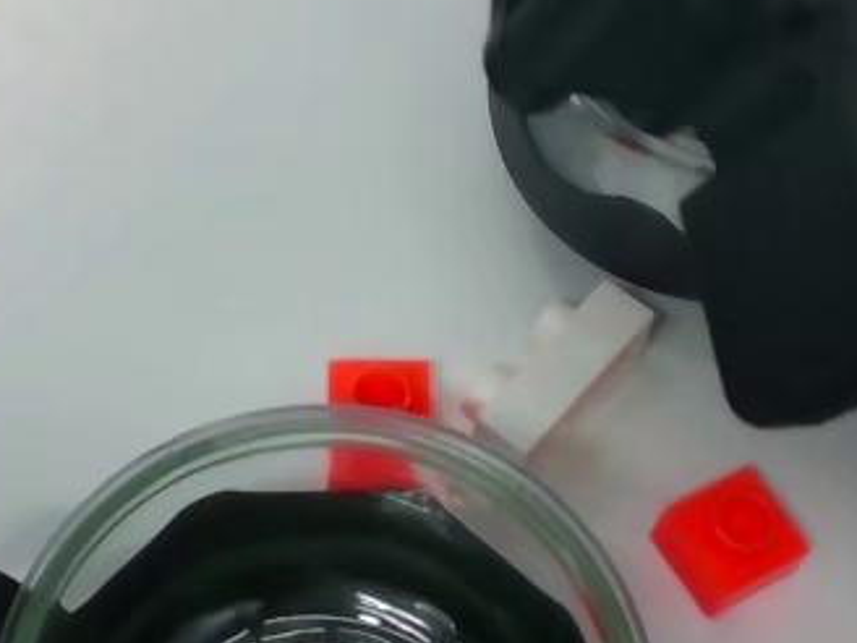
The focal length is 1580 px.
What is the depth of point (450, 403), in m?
0.239
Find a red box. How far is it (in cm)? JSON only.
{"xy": [730, 539], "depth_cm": 22.1}
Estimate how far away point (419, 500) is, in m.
0.208
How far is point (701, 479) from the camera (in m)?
0.234
